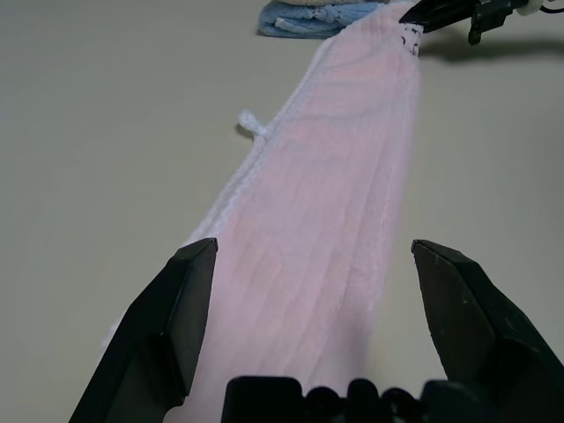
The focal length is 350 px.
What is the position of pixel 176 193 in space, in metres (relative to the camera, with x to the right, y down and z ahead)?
(-0.082, -0.017, 0.271)

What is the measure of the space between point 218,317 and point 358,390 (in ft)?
0.467

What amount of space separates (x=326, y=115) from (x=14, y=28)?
53.6cm

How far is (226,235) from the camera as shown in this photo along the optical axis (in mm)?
232

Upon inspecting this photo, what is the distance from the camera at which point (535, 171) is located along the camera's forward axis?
0.925 feet

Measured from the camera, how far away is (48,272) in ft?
0.734

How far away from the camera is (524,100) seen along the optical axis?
0.356 m

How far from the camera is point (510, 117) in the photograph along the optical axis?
33.7 cm

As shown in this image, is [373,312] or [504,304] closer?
[504,304]

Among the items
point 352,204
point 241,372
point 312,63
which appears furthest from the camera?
point 312,63

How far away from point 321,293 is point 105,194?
187 millimetres

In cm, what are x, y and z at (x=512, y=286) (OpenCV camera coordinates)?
(14.0, 4.4, 21.1)

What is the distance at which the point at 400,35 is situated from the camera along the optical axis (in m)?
0.413

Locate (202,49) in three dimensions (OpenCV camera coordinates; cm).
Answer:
(-10.7, -22.2, 46.5)

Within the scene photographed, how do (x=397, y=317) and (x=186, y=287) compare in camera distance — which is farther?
(x=397, y=317)

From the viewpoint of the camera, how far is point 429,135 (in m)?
0.319

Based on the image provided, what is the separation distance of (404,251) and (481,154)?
5.41 inches

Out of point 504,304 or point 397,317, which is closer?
point 504,304

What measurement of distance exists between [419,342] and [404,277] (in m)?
0.041

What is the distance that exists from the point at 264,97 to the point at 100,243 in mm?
224

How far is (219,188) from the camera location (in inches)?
10.77

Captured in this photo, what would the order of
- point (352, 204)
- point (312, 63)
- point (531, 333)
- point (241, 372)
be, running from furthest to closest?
point (312, 63) → point (352, 204) → point (241, 372) → point (531, 333)

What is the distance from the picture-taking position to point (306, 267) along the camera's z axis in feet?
0.700
